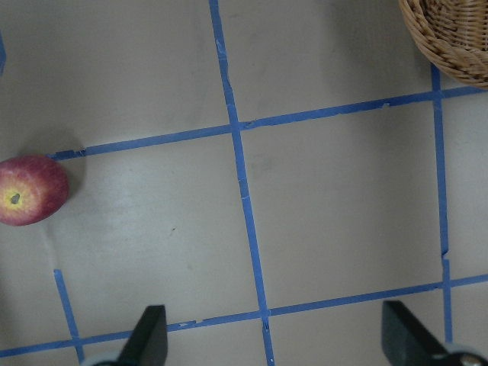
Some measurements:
[request] The apple is fixed in place; which horizontal direction should the basket near <447, 28> be shifted to reach it?
[reply] left
[request] In screen terms, is the basket near <447, 28> up or down from the apple?
[reply] up
[request] With a forward move of 0.4 m, do the fingertips end up beyond where they'd be level with the apple? True or false?
[reply] true
